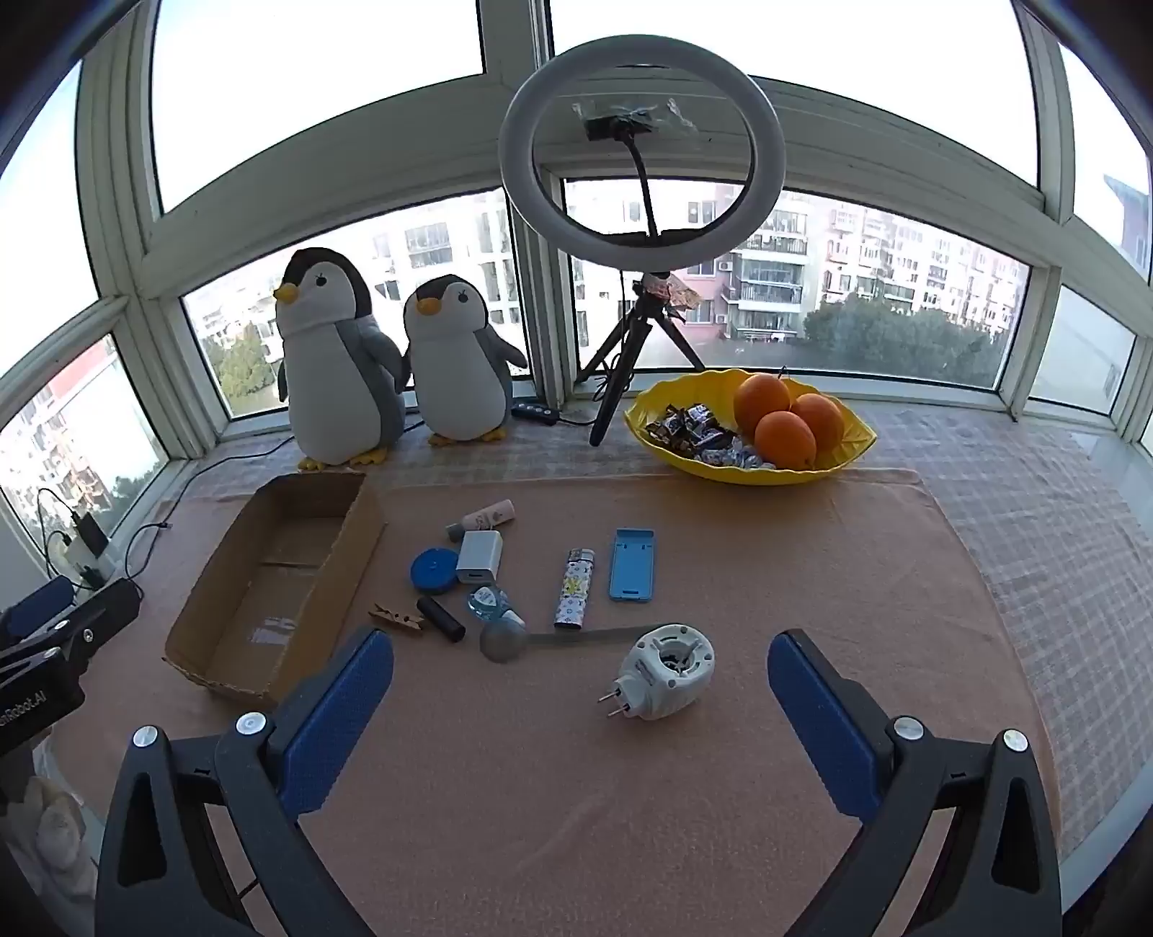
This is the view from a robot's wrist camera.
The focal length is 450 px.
Given the tripod and the white charger cube, return the one closer to the camera.
A: the tripod B: the white charger cube
Answer: B
Please determine how far apart the empty cardboard box seen at x=274, y=577 and the black cylinder seen at x=442, y=618 are.
A: 0.23 m B: 0.43 m
Answer: A
narrower than 0.021 m, the blue phone stand?
A: No B: Yes
Answer: A
Next, the distance between the pink tube seen at x=483, y=519 and the grey spoon seen at x=505, y=640.
A: 0.14 m B: 0.26 m C: 0.92 m D: 0.49 m
Answer: A
